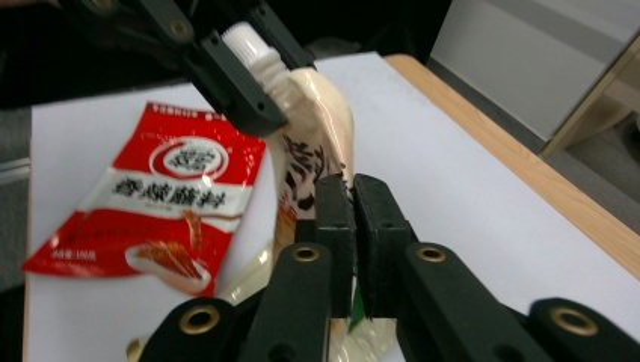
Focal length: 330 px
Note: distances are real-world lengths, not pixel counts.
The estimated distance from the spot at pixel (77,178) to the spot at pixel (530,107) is 154.7 centimeters.
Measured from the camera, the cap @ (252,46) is 12.1 centimeters away.
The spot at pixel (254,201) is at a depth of 33.7 centimeters.
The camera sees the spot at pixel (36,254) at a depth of 26.3 centimeters.
